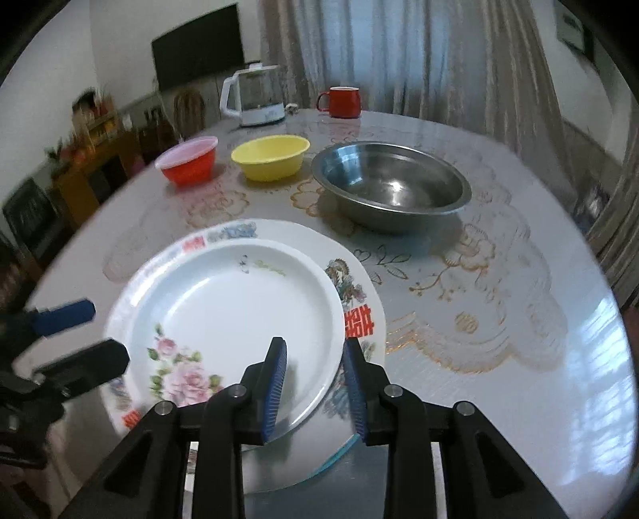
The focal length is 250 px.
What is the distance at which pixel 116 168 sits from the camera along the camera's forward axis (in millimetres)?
1949

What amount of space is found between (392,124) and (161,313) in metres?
0.648

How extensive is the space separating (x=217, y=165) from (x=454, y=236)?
40.4cm

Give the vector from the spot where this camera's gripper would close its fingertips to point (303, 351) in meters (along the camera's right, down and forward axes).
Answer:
(-0.007, 0.007, 0.014)

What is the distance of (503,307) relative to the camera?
0.582ft

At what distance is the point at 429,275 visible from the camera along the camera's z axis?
0.206 meters

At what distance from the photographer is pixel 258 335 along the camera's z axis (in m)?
0.157

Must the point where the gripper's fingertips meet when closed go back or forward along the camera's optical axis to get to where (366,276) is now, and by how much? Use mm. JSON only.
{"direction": "forward", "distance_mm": 25}

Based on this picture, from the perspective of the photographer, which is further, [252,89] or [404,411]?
[252,89]

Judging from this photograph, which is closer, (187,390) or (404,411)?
(404,411)

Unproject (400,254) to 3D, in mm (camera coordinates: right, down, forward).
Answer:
(82, -23, 223)

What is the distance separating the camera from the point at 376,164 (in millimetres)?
288

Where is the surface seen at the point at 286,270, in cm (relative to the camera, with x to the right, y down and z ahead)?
(-2.0, -0.6, 17.6)

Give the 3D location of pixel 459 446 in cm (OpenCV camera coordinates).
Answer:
(4.3, 4.9, 5.0)

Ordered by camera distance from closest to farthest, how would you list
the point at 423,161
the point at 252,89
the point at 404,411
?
1. the point at 404,411
2. the point at 423,161
3. the point at 252,89

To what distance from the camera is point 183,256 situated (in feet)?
0.605

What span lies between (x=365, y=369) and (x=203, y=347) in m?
0.115

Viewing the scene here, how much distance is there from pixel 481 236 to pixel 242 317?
27.0 centimetres

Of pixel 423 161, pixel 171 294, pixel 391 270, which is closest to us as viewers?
pixel 171 294

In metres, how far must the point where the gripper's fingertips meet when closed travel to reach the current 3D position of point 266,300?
0.059

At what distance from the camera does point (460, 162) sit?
37.6 centimetres

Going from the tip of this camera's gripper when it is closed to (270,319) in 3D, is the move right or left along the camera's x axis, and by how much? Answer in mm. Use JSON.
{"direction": "left", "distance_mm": 31}

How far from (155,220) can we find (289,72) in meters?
1.759

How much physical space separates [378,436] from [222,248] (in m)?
0.171

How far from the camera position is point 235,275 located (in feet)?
0.613

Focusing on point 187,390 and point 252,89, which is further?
point 252,89

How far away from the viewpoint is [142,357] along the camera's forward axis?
0.135 meters
